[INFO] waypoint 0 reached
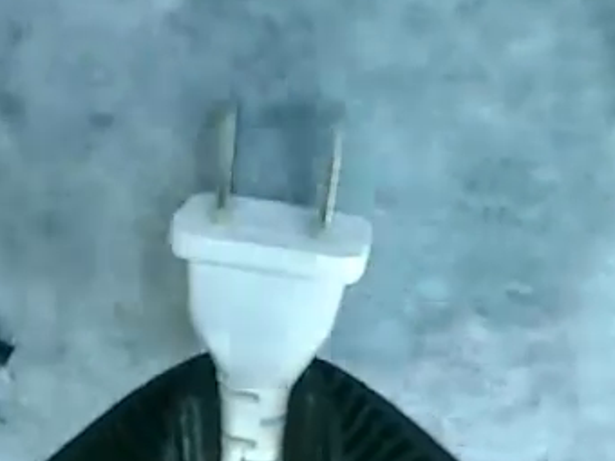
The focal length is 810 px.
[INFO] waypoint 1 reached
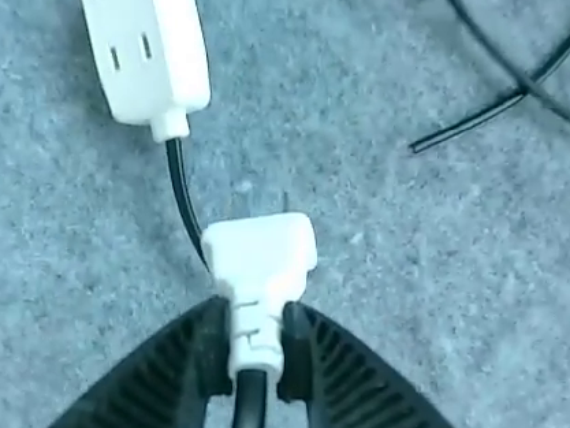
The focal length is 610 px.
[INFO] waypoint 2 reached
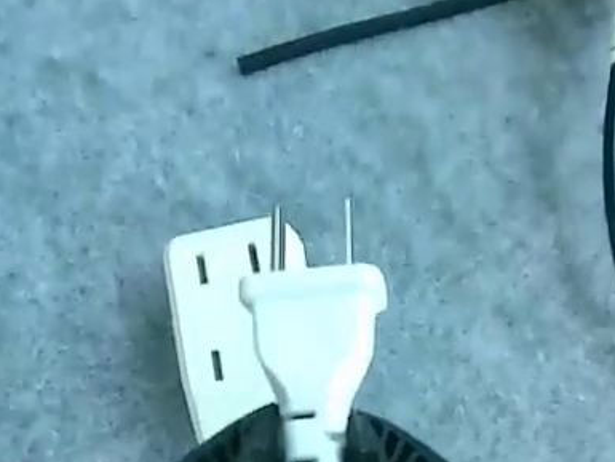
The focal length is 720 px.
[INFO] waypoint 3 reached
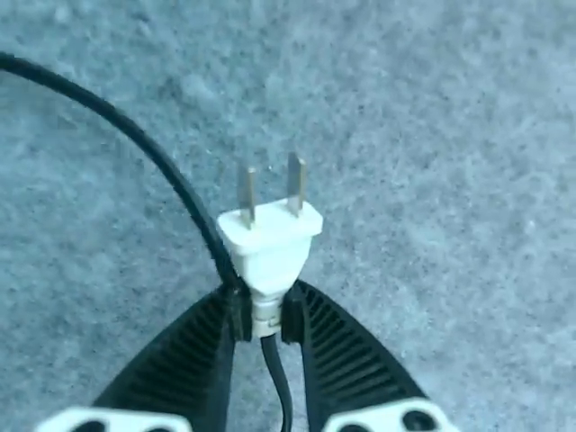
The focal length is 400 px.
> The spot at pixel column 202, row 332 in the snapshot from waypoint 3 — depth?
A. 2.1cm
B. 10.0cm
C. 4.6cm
B. 10.0cm
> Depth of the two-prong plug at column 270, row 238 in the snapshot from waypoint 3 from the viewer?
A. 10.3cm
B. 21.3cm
A. 10.3cm
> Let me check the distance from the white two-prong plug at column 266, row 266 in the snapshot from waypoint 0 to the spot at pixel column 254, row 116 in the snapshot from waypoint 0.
1.9cm
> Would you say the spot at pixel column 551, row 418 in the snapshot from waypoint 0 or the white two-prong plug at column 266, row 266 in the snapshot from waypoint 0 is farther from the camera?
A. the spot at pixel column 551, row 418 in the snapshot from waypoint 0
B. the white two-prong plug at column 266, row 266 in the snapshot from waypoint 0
A. the spot at pixel column 551, row 418 in the snapshot from waypoint 0
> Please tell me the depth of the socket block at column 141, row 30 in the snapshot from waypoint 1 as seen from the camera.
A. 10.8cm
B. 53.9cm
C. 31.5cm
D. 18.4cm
D. 18.4cm
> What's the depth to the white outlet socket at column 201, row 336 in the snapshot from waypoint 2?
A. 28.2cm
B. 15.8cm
B. 15.8cm
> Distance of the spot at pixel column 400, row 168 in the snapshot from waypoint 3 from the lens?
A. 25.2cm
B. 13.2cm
B. 13.2cm
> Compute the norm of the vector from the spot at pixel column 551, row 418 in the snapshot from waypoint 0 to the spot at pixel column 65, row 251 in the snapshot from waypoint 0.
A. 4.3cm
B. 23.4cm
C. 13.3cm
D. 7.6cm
D. 7.6cm
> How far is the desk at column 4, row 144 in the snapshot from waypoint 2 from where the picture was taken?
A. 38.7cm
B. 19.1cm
B. 19.1cm
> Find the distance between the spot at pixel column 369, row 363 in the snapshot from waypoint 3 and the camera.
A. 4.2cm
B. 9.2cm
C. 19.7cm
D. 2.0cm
B. 9.2cm
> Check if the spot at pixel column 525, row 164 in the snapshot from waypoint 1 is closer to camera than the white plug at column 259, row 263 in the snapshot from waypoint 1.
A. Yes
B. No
B. No
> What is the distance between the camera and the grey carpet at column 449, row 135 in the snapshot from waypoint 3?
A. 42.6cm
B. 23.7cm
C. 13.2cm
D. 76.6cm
C. 13.2cm
